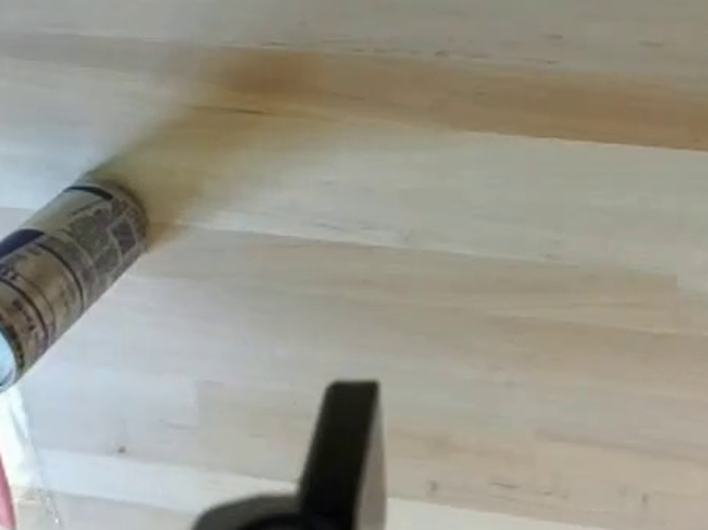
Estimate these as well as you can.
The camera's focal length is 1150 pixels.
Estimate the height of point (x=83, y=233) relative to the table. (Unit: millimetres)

50 mm

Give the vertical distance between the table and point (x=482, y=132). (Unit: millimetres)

0 mm

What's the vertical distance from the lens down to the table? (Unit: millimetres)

507 mm

